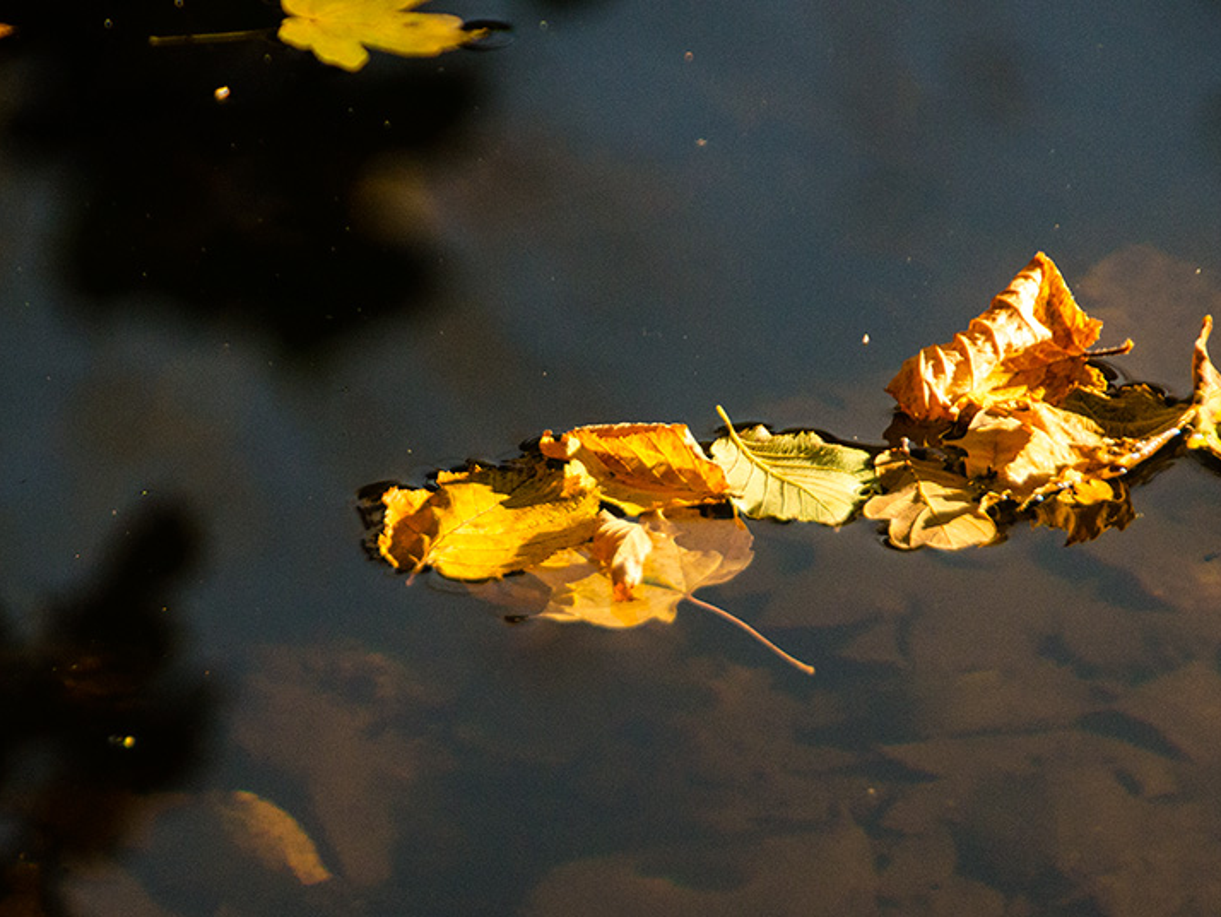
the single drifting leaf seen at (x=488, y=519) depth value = 23 inches
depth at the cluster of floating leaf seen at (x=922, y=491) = 24 inches
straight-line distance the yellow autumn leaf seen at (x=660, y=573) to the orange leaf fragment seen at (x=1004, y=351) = 6 inches
